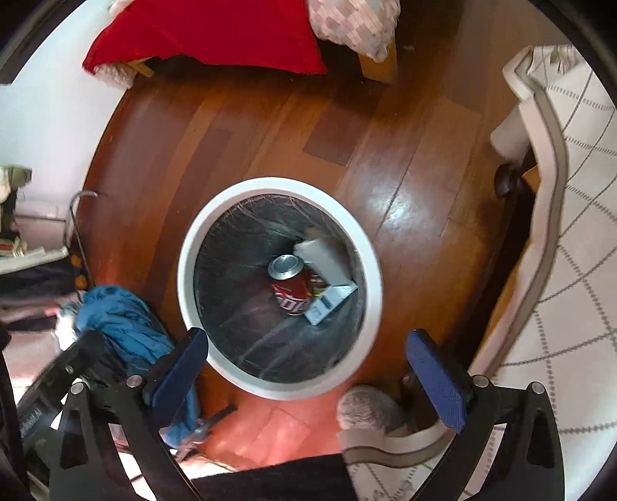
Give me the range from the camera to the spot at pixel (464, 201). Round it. 41 cm
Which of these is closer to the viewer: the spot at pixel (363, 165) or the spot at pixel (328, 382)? the spot at pixel (328, 382)
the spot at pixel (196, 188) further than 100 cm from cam no
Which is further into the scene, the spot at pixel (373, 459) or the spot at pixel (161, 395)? the spot at pixel (373, 459)
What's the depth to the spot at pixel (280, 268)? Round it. 41 cm
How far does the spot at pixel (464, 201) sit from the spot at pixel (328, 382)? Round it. 44 cm
